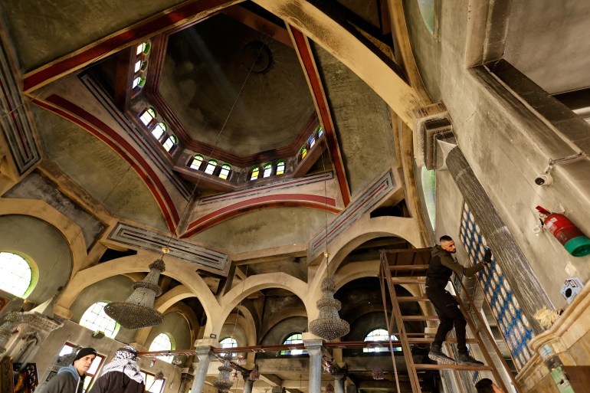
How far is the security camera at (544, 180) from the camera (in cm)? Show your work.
Opposite edges: (534, 181), (552, 178)
Actual size ≈ 11.1 cm
Apparent size = sqrt((552 - 534)^2 + (181 - 178)^2) = 18 px
Focal length ≈ 310 px
Depth = focal length * actual size / apparent size = 310 * 11.1 / 18 = 191.2 cm
